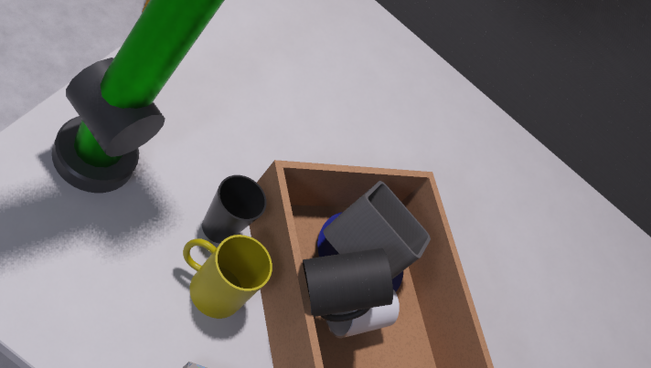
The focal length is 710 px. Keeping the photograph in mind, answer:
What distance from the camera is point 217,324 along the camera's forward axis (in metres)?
1.02

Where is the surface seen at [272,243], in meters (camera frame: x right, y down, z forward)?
(-0.078, 0.088, 1.047)

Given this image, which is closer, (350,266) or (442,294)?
(350,266)

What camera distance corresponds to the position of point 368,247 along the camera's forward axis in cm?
104.7

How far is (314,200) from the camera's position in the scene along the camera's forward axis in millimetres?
1183

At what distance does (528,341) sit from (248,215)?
58.2 cm

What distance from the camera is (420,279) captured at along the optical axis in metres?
1.20

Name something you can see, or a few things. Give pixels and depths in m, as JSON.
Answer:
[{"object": "cup", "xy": [238, 203], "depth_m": 1.082}, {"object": "bin", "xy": [377, 232], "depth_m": 1.036}, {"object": "mug", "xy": [236, 267], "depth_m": 1.049}]

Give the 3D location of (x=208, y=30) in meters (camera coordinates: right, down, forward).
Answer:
(-0.214, -0.281, 1.292)

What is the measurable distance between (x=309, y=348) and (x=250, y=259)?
16.2 centimetres

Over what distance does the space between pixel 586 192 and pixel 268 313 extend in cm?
88.4

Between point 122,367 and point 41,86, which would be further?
point 41,86

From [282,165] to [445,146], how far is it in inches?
19.55

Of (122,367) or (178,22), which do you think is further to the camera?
(122,367)

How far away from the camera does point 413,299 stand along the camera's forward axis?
3.947ft

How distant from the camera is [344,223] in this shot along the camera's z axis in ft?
3.44

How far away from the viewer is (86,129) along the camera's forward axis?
958 millimetres

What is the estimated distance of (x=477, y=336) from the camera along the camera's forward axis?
1.07 metres
